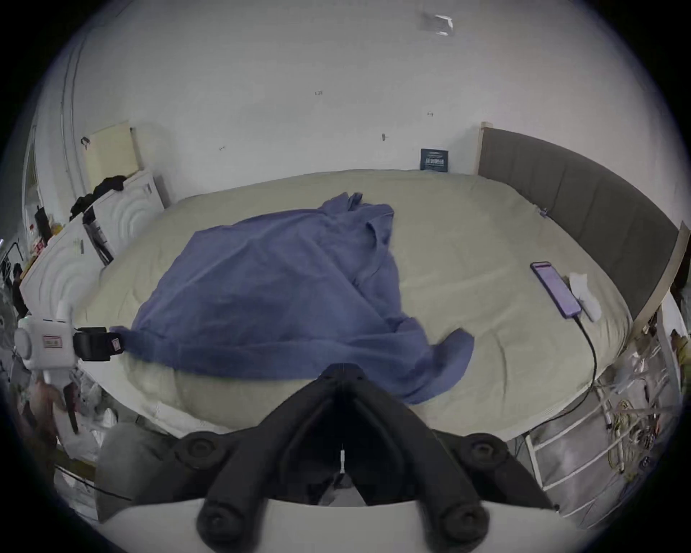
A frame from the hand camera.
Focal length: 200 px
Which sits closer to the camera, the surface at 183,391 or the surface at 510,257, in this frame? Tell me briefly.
The surface at 183,391.

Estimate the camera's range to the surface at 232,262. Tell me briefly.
Approximately 0.414 m.

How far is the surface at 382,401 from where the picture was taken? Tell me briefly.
0.070 m.

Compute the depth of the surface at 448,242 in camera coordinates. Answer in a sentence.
It's about 0.432 m away.

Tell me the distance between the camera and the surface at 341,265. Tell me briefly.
Roughly 0.377 m from the viewpoint.

